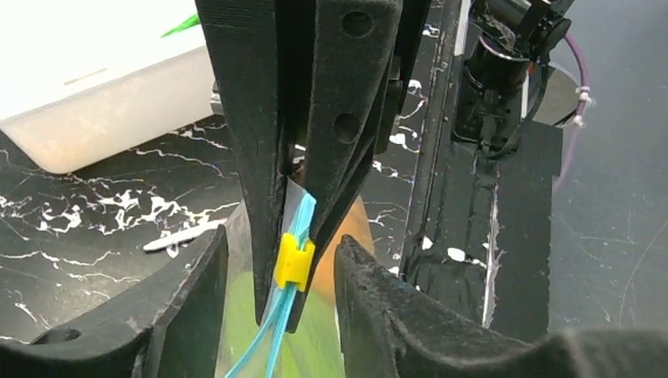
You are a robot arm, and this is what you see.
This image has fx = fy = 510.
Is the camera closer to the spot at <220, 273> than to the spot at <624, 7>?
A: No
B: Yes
B: Yes
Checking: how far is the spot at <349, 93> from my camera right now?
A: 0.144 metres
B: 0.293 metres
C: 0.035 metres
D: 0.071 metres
A: 0.144 metres
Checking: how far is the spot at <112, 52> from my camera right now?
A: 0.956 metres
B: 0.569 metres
B: 0.569 metres
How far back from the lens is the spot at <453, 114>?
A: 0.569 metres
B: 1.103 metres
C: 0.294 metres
A: 0.569 metres
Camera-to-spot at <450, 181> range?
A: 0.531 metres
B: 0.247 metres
A: 0.531 metres
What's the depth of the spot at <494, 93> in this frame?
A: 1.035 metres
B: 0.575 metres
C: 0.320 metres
B: 0.575 metres
